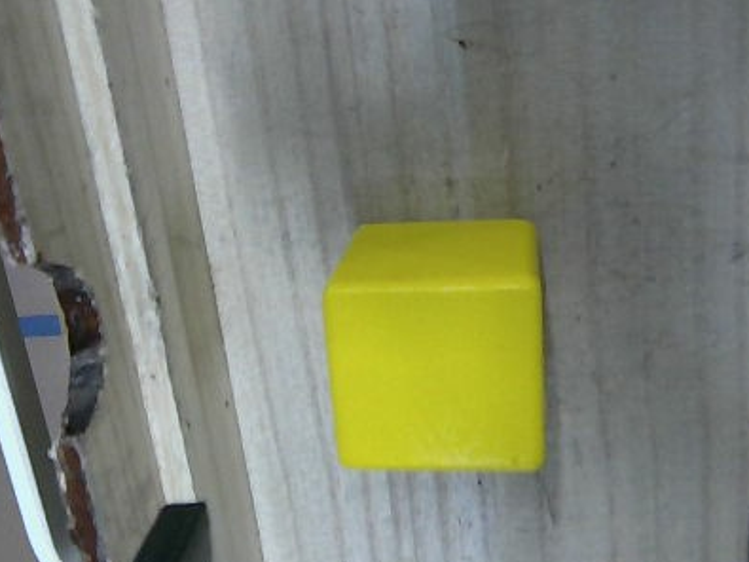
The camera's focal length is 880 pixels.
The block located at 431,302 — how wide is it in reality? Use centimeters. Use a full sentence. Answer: The breadth of the block located at 431,302 is about 4.8 centimeters.
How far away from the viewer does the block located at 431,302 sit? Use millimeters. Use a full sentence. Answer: Looking through the camera, the block located at 431,302 is about 194 millimeters away.
